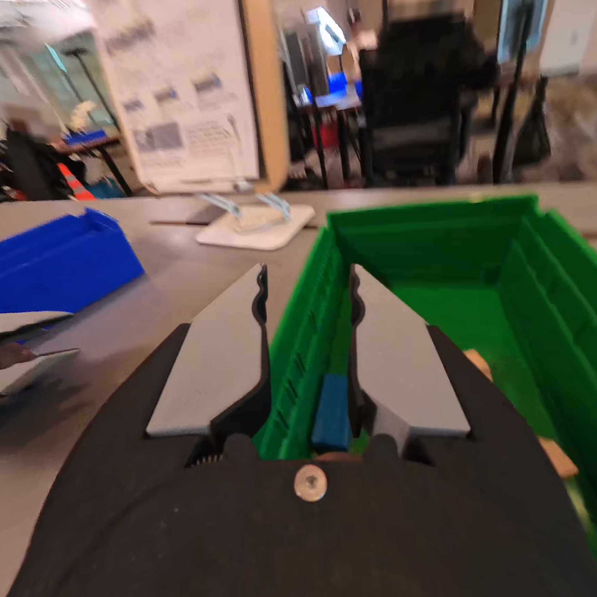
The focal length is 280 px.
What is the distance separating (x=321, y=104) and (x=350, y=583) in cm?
248.0

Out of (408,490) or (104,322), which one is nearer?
(408,490)

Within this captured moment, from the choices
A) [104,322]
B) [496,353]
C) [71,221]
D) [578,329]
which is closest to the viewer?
[578,329]

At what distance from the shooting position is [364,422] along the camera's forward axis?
0.07m

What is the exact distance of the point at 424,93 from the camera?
1304mm

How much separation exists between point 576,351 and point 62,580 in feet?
0.89

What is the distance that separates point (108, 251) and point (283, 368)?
17.26 inches

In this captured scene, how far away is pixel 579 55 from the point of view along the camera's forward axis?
406.8 centimetres

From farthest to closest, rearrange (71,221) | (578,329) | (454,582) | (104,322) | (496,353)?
(71,221) > (104,322) > (496,353) > (578,329) > (454,582)

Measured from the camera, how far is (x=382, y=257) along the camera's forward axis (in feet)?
1.12

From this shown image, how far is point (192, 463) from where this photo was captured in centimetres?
5.9

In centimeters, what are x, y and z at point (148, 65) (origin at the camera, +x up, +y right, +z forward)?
(34.5, -22.0, 41.0)

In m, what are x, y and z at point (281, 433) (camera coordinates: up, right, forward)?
(-0.088, -0.011, 0.186)

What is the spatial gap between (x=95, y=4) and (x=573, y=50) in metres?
6.84

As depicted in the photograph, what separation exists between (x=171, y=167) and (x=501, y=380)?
0.54 m

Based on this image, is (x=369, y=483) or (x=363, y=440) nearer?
(x=369, y=483)

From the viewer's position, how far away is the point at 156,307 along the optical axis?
1.450ft

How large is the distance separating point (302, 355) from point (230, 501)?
7.04 inches

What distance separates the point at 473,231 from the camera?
29.0 cm

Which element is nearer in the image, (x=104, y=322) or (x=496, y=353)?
(x=496, y=353)

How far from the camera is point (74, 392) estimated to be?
34.3 cm

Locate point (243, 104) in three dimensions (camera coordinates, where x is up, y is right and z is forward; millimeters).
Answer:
(256, -71, 361)

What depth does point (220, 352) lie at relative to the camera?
0.273 ft
